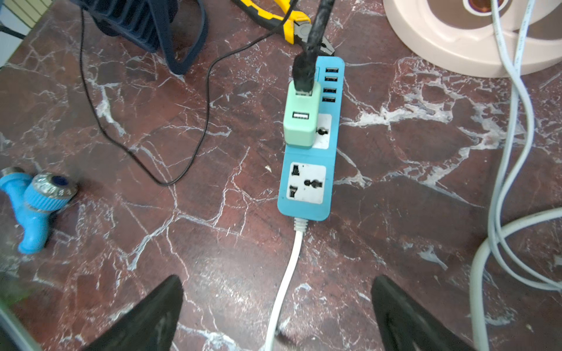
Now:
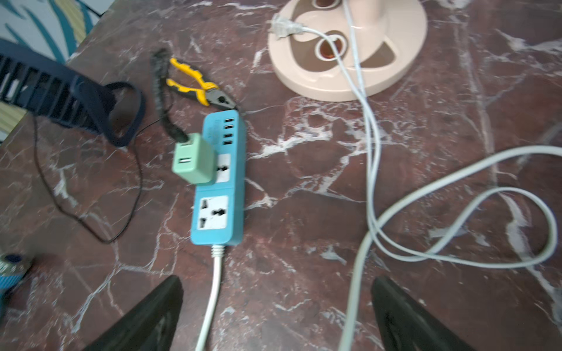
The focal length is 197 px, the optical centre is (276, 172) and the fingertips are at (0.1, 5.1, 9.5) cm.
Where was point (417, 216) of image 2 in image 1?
[544, 237]
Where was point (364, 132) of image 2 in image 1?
[499, 123]
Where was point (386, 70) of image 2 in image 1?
[553, 46]
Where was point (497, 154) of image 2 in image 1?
out of view
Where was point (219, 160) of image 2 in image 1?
[317, 120]
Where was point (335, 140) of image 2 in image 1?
[456, 124]
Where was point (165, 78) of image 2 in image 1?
out of view
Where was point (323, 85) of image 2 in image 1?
[459, 49]
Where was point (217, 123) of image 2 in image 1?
[318, 72]
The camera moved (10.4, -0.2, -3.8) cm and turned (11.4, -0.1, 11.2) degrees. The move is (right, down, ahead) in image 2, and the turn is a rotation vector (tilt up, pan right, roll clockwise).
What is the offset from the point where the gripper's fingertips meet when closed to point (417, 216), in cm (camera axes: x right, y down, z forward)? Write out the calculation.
In image 1: (544, 237)
Lens distortion: small
Without the rotation = (544, 237) rotated by (-11.4, 0.1, -11.2) degrees = (574, 225)
Disparity in x = 574 - 417 = 157 px
Pixels from centre = 574 - 276 = 298 px
Depth = (focal length × move right - pixels from centre × move ahead) / disparity = (197 × 10.4 - 298 × (-3.8)) / 157 = (2048.8 - (-1132.4)) / 157 = 3181.2 / 157 = 20.3 cm
Right of the camera ≈ 14.6 cm
Down from the camera ≈ 4.2 cm
Offset = (right, down, depth) - fingertips = (14.6, 4.2, 20.3) - (0.1, 5.1, 9.5) = (14.5, -0.9, 10.8) cm
Between the fingers? no
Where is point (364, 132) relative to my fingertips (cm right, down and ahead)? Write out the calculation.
In image 1: (499, 123)
Lens distortion: small
Without the rotation = (499, 123) rotated by (-11.4, 0.1, -11.2) degrees = (479, 123)
Disparity in x = 479 - 364 = 115 px
Pixels from centre = 479 - 276 = 203 px
Depth = (focal length × move right - pixels from centre × move ahead) / disparity = (197 × 10.4 - 203 × (-3.8)) / 115 = (2048.8 - (-771.4)) / 115 = 2820.2 / 115 = 24.5 cm
Right of the camera ≈ 11.0 cm
Down from the camera ≈ -4.6 cm
Offset = (right, down, depth) - fingertips = (11.0, -4.6, 24.5) - (0.1, 5.1, 9.5) = (10.9, -9.7, 15.0) cm
Between the fingers? no
